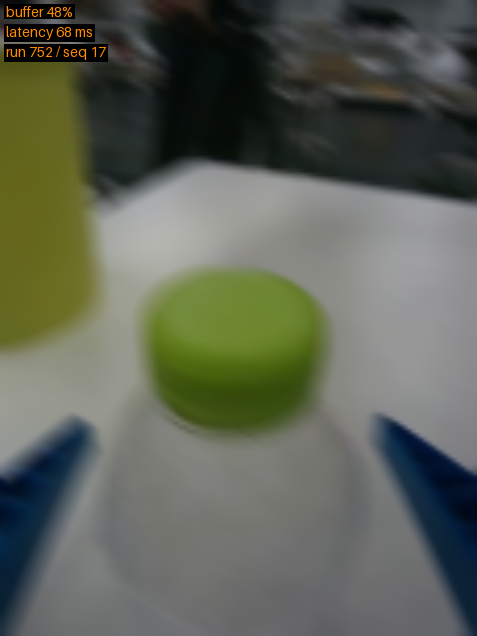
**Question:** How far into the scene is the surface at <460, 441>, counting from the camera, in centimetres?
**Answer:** The distance between the lens and the surface at <460, 441> is 29 cm.

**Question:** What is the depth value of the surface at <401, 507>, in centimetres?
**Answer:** Seen from the camera, the surface at <401, 507> lies at a depth of 25 cm.

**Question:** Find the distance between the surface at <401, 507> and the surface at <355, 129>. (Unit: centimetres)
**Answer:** From the surface at <401, 507> to the surface at <355, 129> it is 512 cm.

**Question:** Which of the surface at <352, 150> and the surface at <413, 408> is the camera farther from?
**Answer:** Of the surface at <352, 150> and the surface at <413, 408>, the one sitting further away is the surface at <352, 150>.

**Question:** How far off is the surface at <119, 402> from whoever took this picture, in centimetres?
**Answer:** The range from the camera to the surface at <119, 402> is 31 cm.

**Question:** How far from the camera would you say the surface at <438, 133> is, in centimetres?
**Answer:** In this image, the depth of the surface at <438, 133> is roughly 448 cm.

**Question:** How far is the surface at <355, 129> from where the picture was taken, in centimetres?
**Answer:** From the viewpoint of this photo, the surface at <355, 129> is 459 cm away.

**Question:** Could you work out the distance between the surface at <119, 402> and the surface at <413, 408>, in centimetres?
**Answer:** The straight-line distance between the surface at <119, 402> and the surface at <413, 408> is 24 cm.

